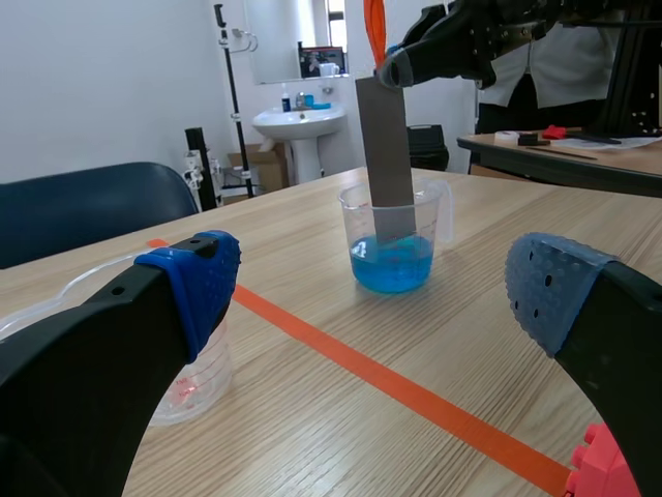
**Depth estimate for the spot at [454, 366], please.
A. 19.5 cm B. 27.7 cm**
B

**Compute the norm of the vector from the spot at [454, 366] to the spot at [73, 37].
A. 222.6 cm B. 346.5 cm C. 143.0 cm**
A

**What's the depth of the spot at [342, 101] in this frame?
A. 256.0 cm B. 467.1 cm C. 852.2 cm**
A

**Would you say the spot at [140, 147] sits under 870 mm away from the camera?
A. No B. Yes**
A

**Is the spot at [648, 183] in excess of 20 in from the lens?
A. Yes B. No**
A

